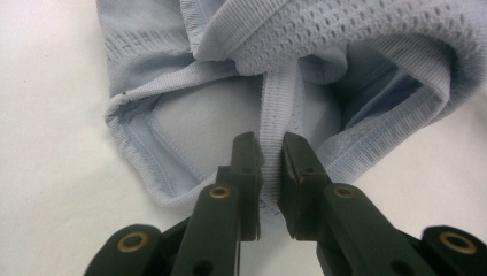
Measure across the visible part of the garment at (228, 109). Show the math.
Real size: about 15.3 cm
Edge pixels: (107, 109), (454, 109)
Size in pixels = 454 - 107 = 347 px
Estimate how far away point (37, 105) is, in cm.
13.1
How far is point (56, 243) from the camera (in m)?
0.111
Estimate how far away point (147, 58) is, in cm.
13.7
